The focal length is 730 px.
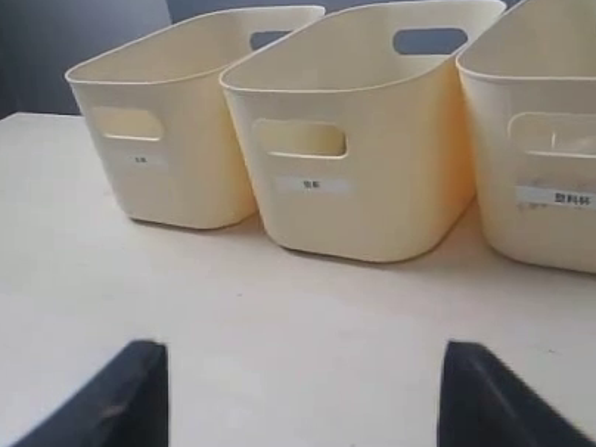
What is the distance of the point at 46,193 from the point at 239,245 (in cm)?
30.5

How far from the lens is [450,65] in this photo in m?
0.494

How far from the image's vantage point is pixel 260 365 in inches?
18.63

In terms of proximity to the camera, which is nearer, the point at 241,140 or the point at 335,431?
the point at 335,431

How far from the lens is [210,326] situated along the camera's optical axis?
52.3 centimetres

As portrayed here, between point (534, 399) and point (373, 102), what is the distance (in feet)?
1.274

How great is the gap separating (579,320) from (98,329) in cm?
33.6

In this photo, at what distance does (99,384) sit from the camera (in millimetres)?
100

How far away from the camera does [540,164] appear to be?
0.459 meters

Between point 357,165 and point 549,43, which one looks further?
point 549,43

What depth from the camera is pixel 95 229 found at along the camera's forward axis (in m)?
0.708

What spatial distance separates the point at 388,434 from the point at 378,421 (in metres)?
0.011

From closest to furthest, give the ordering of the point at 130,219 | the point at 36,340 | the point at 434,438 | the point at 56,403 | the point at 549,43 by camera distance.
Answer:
1. the point at 434,438
2. the point at 56,403
3. the point at 36,340
4. the point at 549,43
5. the point at 130,219

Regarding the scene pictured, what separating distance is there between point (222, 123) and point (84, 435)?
0.528m

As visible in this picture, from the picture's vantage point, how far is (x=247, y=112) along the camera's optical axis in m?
0.528

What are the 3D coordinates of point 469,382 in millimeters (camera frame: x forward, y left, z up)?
(102, -24, -22)

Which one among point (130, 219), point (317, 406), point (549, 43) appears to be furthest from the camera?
point (130, 219)

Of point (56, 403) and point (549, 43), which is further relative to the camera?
point (549, 43)

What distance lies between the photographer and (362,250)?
21.50 inches

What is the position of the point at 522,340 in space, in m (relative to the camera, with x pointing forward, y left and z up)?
(0.447, -0.138, -0.071)

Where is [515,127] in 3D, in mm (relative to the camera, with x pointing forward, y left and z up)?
(463, -140, 62)

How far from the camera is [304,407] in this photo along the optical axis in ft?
1.410

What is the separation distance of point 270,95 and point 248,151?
6.4cm
